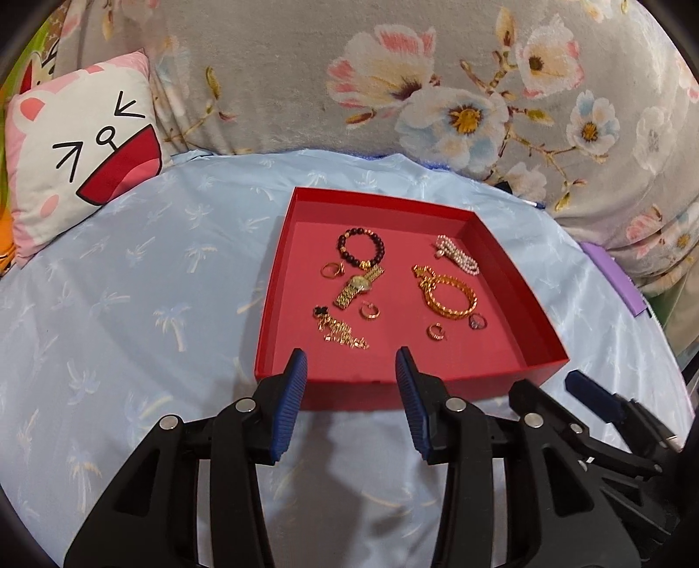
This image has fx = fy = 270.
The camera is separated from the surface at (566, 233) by 50.3 centimetres.
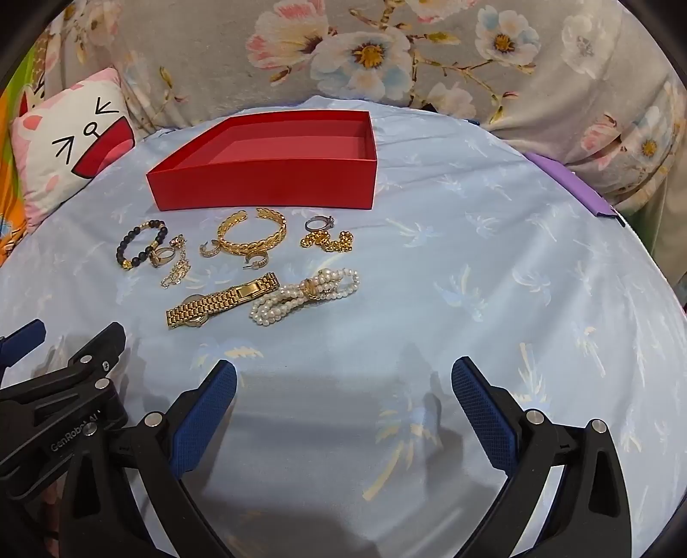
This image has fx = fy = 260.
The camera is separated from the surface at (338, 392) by 12.7 centimetres.
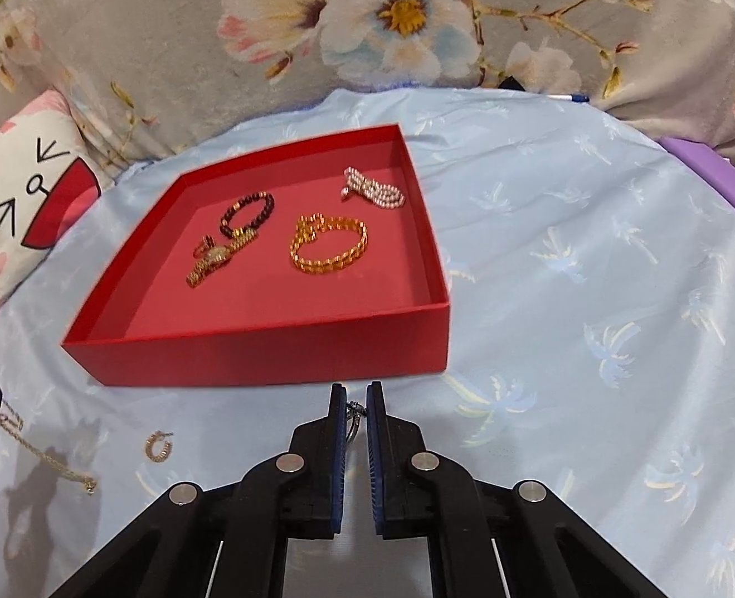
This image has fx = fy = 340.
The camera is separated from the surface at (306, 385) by 17.9 centimetres.
